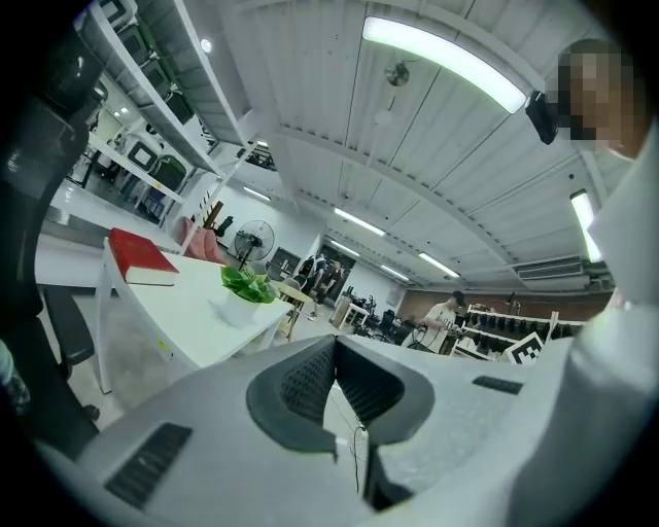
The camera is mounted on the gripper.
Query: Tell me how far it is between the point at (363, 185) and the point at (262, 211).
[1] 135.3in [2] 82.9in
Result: [1] 135.3in
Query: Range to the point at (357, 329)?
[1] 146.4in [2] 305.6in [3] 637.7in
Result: [1] 146.4in
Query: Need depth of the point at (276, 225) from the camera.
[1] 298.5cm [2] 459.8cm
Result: [2] 459.8cm
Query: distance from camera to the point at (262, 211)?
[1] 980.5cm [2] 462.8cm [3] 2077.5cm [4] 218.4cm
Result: [2] 462.8cm
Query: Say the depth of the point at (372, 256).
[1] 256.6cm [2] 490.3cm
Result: [2] 490.3cm
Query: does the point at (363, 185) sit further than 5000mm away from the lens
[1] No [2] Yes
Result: [1] No
